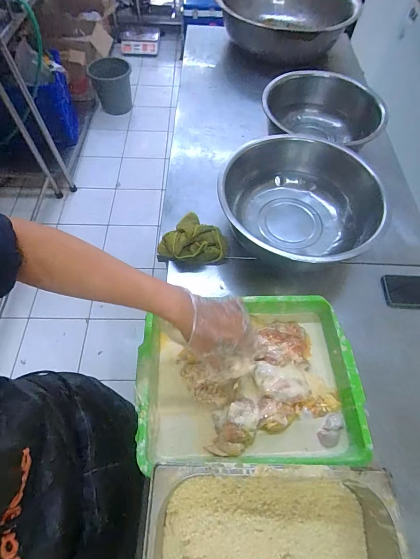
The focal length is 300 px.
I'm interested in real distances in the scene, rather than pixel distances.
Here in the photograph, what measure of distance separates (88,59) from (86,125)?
498 millimetres

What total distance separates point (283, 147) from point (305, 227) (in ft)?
0.705

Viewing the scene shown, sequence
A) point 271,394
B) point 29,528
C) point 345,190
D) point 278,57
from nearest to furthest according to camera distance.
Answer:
point 29,528, point 271,394, point 345,190, point 278,57

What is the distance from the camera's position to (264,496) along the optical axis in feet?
1.472

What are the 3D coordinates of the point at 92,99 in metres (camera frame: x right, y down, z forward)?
(-0.863, -1.326, 2.211)

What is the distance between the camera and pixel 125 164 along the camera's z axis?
81.32 inches

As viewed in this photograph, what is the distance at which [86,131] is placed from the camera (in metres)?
2.242

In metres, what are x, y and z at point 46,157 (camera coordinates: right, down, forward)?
(-0.963, -0.719, 1.771)

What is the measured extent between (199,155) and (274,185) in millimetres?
271

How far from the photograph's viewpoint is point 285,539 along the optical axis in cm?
42.4

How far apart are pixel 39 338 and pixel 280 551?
1410 millimetres

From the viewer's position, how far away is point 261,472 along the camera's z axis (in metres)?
0.402

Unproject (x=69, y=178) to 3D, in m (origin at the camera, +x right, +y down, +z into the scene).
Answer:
(-0.880, -0.633, 1.877)

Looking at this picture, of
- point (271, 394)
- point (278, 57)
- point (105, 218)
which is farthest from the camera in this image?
point (105, 218)

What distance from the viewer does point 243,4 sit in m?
1.229

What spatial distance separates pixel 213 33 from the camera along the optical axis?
1.203m

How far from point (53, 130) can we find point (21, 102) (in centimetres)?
39.1

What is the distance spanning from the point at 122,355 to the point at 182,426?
1.032 metres

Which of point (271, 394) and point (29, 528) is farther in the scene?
point (271, 394)

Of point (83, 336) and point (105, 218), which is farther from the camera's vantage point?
point (105, 218)

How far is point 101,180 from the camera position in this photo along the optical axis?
199.7 centimetres

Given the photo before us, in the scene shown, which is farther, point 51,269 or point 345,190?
point 345,190

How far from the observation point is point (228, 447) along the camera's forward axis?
1.540ft
